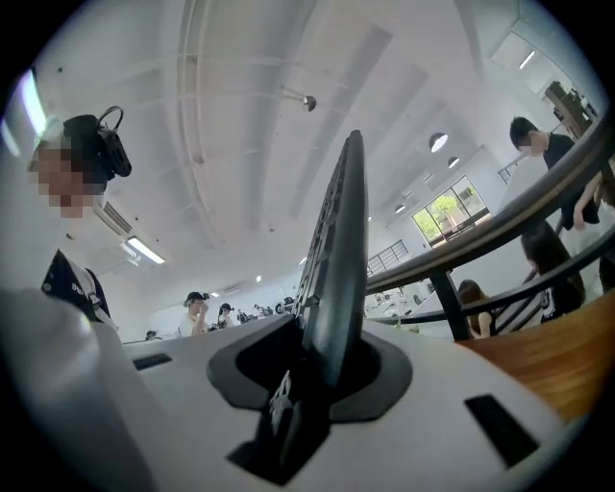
Query: the depth at pixel <219, 217>, in centimeters? Tell me briefly.
Result: Its depth is about 306 cm.
Query: Is the camera closer to pixel <276, 153> than to pixel <196, 182>?
Result: No
Query: What's the distance from my viewpoint to pixel <318, 181>, in centimeters? Tell me briefly.
Result: The camera is 379 cm from pixel <318, 181>.
